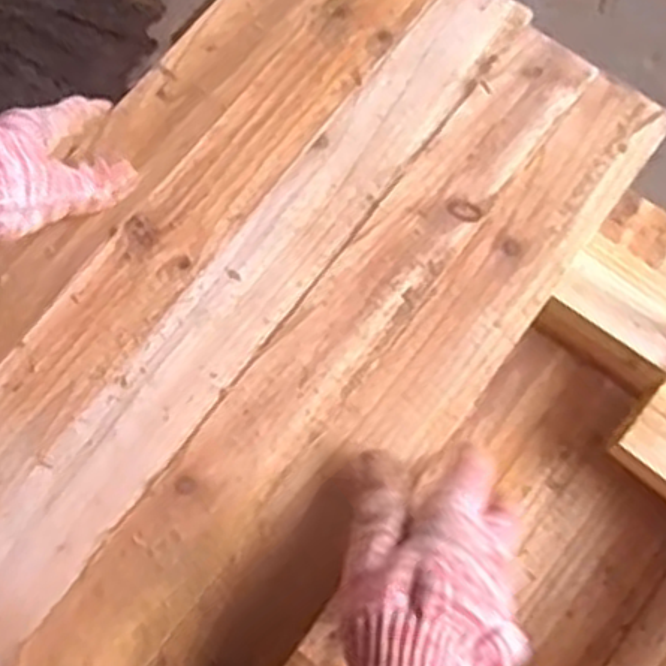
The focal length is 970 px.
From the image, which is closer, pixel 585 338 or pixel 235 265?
pixel 235 265

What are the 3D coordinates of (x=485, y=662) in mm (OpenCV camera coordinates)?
(64, 142, 429)

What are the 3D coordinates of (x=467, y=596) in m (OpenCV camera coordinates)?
(0.056, 0.113, 0.426)

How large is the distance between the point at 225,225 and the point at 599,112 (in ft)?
0.760

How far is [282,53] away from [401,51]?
0.072 metres

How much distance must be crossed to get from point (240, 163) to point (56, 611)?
0.867 feet

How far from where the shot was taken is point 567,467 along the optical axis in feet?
1.983

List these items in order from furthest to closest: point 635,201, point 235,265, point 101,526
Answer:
point 635,201 > point 235,265 > point 101,526

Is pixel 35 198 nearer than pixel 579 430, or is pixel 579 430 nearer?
pixel 35 198

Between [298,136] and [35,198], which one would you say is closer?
[35,198]

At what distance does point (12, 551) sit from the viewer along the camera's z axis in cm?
45.7

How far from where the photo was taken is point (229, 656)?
17.89 inches

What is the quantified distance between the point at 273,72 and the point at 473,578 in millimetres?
312

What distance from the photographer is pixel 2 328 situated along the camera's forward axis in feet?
1.622

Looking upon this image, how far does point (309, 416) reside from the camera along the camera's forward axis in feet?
1.656

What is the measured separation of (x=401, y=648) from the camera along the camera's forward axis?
40.7cm

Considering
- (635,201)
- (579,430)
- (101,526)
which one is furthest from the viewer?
(635,201)

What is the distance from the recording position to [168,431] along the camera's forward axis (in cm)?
49.1

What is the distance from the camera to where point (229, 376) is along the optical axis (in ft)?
1.662

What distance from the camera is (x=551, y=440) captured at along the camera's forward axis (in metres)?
0.609

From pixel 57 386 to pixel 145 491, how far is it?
7.3 centimetres

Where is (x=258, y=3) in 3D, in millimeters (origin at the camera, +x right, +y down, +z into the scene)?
(-47, -199, 597)

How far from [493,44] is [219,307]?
0.238 metres
